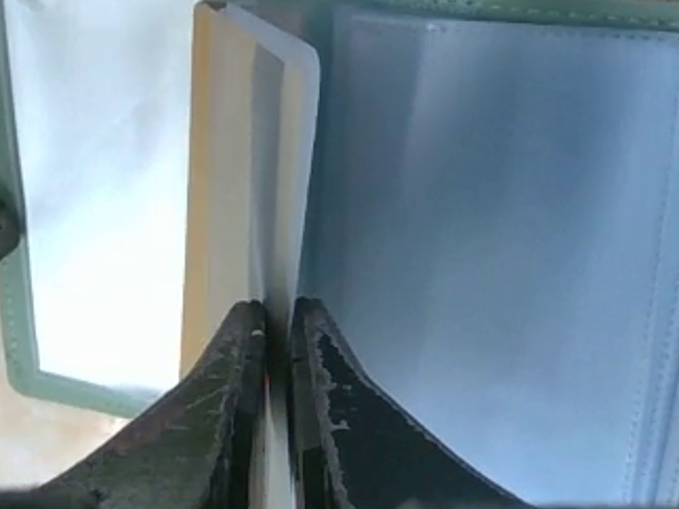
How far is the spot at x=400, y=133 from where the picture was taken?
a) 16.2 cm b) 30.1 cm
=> a) 16.2 cm
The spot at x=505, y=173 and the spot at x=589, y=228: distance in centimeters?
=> 1.7 cm.
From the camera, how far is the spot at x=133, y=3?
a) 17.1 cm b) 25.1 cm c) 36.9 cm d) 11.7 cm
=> a) 17.1 cm
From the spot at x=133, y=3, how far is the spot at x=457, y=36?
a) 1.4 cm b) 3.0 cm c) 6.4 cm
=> c) 6.4 cm
